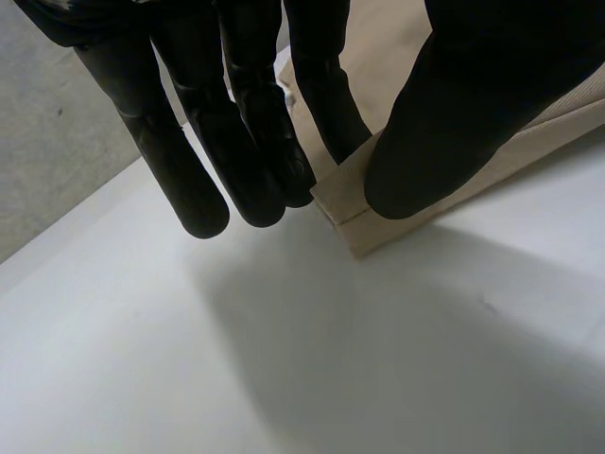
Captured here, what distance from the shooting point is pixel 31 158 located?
0.461 metres

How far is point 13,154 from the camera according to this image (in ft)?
1.481

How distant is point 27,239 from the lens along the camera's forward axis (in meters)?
0.482

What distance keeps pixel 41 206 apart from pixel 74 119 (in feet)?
0.398

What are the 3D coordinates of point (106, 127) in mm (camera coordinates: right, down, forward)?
(-264, -138, 494)

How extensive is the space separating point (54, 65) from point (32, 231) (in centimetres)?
21.1

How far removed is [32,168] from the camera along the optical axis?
1.524ft

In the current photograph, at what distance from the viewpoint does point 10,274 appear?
1.419 ft

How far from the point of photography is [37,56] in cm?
43.8

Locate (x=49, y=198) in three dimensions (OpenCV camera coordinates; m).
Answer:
(-0.333, -0.042, 0.482)

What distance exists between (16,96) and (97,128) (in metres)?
0.089

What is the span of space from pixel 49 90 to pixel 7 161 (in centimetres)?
10.1

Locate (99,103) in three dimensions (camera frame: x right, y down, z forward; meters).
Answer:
(-0.267, -0.166, 0.483)

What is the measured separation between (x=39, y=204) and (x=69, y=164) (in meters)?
0.065

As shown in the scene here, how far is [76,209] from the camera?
492 millimetres

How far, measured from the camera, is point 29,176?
0.466 m

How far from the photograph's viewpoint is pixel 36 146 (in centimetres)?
46.1
